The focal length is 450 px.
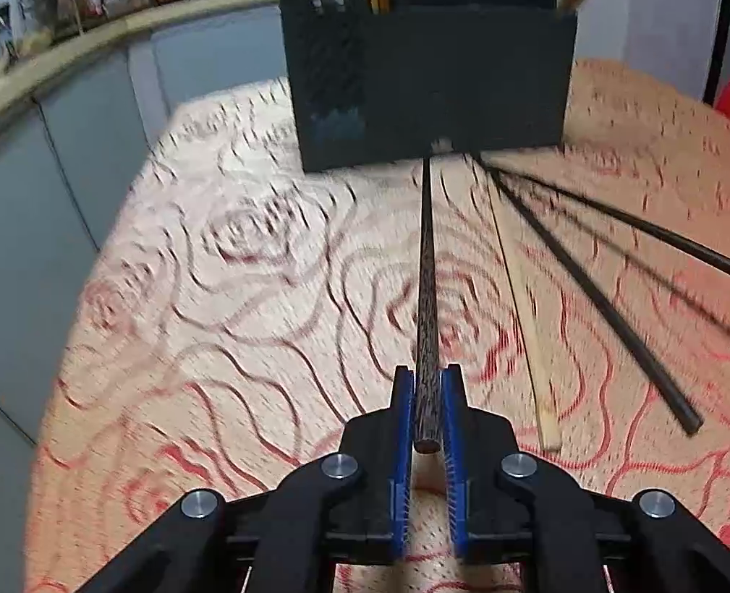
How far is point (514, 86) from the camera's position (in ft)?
0.924

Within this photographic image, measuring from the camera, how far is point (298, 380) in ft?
0.607

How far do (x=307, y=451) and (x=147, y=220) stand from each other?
0.222 m

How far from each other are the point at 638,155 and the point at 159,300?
0.372 meters

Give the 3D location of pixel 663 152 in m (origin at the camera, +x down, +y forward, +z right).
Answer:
(-0.125, 0.312, 0.259)

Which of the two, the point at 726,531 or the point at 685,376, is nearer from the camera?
the point at 726,531

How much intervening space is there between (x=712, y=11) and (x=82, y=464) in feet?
4.459

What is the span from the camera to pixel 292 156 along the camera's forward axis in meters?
0.342

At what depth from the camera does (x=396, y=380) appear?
0.115 m

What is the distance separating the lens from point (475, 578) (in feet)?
0.389

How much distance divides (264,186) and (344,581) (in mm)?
262

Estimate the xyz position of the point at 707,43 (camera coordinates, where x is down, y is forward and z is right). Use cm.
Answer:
(-64.6, 74.6, 85.9)

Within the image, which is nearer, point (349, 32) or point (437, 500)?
point (437, 500)

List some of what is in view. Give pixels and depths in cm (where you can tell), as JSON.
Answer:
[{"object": "pale wooden chopstick", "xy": [537, 380], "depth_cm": 17.1}, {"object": "black utensil holder", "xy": [430, 82], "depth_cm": 27.5}, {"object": "thin black chopstick", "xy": [639, 226], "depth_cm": 23.1}, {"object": "rose-patterned tablecloth", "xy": [205, 335], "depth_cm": 20.9}, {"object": "dark speckled chopstick", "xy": [426, 270]}]

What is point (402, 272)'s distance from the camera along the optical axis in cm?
22.9

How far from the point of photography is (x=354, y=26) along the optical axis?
0.244 m

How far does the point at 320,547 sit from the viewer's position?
2.53 inches
